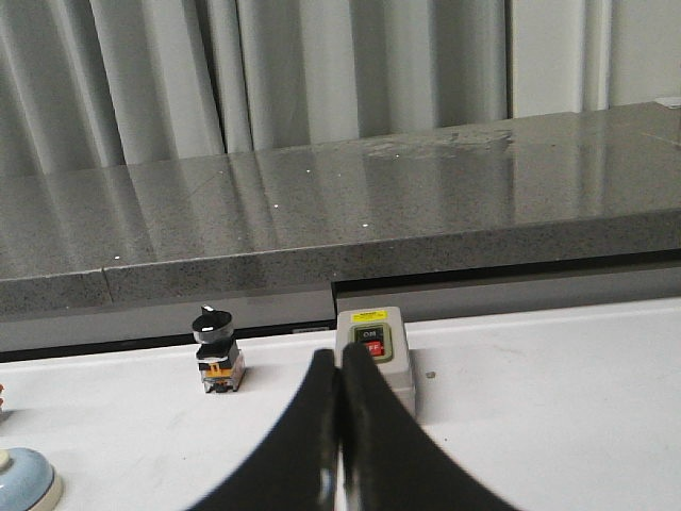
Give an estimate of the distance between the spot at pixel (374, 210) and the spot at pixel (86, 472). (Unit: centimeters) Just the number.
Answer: 37.4
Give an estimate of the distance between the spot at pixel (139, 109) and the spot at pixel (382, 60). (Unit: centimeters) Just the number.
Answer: 52.5
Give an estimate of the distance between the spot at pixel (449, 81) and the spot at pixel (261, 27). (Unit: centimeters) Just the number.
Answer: 39.8
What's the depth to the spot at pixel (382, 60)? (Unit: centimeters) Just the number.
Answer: 110.4
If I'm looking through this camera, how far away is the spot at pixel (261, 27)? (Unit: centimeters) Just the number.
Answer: 104.4
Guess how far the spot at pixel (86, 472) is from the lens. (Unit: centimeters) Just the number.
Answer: 39.9
